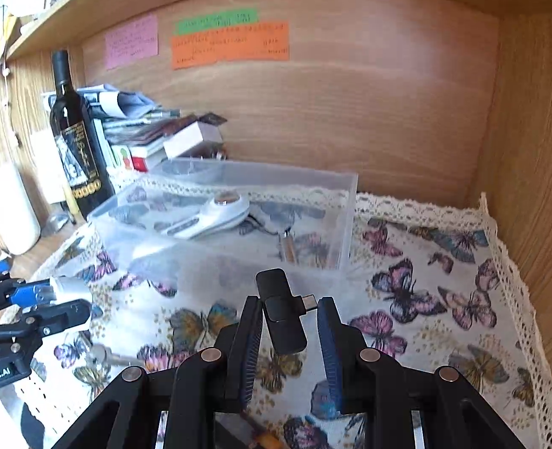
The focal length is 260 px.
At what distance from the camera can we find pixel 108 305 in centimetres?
22.4

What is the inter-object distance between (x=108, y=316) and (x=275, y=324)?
0.654 ft

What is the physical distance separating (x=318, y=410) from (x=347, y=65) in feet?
1.335

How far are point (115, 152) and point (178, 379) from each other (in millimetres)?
424

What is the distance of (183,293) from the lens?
24.2 centimetres

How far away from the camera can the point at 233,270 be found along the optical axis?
190 mm

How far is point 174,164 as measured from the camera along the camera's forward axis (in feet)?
1.156

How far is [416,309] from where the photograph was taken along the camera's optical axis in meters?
0.215

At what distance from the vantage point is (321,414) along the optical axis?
0.146 m

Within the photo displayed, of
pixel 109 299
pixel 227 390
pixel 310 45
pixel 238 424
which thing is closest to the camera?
pixel 227 390

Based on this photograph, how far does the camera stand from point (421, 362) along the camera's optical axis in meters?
0.167

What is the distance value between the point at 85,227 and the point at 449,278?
50.8 cm

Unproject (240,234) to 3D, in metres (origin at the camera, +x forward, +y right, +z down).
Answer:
(0.317, -0.043, 0.011)

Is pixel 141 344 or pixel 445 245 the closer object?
pixel 141 344

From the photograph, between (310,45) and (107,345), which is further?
(310,45)

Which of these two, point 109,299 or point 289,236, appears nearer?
point 109,299

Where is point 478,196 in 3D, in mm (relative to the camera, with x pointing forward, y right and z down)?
(316, 311, -49)

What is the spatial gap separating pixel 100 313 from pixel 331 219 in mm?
299

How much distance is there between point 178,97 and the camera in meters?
0.415

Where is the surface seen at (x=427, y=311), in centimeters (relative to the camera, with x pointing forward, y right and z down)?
(21.0, 14.4, 8.1)

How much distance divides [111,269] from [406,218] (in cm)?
38.6

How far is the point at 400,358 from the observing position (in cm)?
17.6

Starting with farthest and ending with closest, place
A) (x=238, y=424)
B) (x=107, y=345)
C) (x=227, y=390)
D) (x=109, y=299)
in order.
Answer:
(x=109, y=299)
(x=107, y=345)
(x=238, y=424)
(x=227, y=390)
